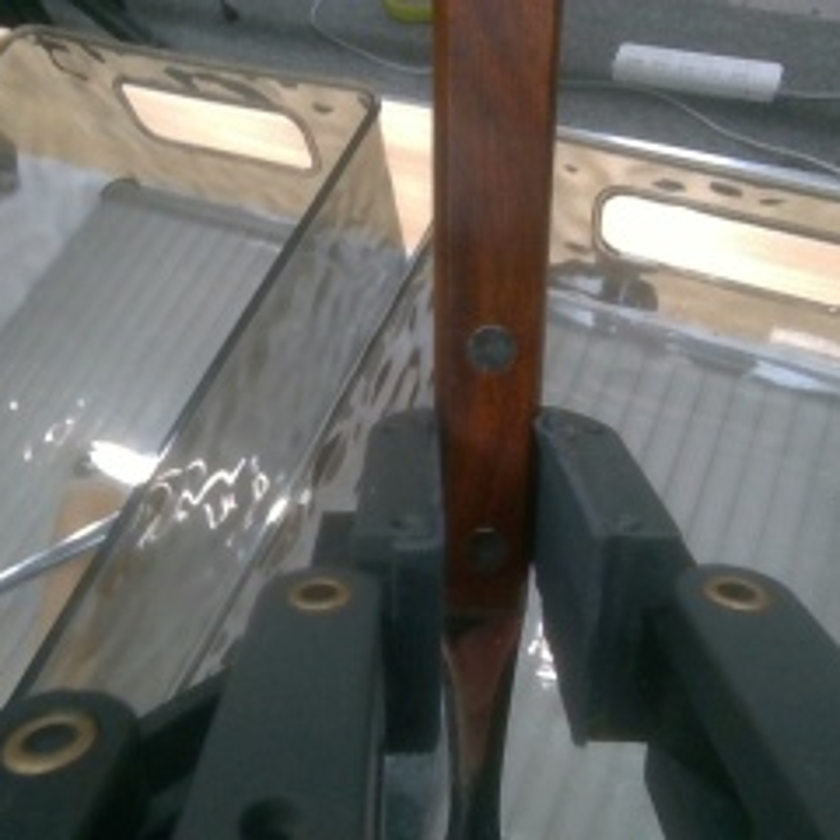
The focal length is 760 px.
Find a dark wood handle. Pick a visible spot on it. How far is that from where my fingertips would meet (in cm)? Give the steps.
Where the fingertips would meet: at (479, 464), depth ≈ 11.2 cm
Dark wood handle: at (491, 264), depth ≈ 8.4 cm
Forward = object depth − fingertip depth = 8.4 − 11.2 = -2.8 cm
Right of the fingertips ≈ -0.1 cm
Down from the fingertips ≈ -2.4 cm
Distance = √(forward² + right² + down²) = √((-2.8)² + (-0.1)² + (-2.4)²) = 3.7 cm
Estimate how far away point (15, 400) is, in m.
0.295
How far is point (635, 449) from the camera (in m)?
0.254
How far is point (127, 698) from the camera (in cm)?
20.2
